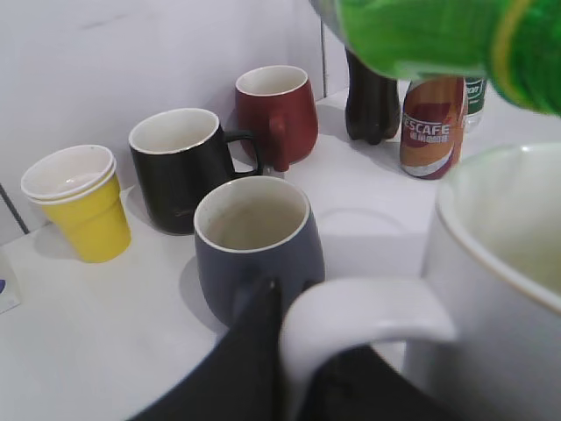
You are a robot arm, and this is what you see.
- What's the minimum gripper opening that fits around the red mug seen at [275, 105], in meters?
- Close to 0.085 m.
